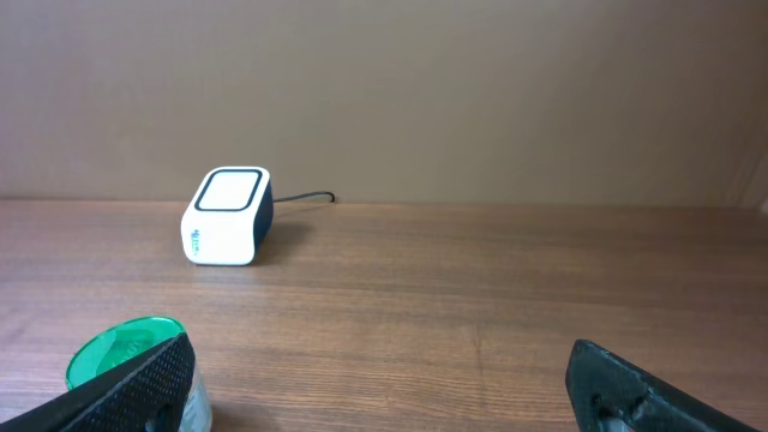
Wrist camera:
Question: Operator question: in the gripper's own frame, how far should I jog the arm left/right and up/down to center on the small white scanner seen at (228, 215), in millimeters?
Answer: 185 mm left, 123 mm down.

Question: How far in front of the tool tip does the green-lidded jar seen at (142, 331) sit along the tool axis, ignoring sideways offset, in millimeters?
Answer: 125 mm.

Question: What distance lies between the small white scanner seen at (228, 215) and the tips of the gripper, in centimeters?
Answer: 41.5 cm.

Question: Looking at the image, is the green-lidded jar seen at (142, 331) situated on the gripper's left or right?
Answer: Left.

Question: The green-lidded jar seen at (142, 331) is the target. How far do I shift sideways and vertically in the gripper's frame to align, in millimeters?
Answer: 156 mm left, 103 mm down.

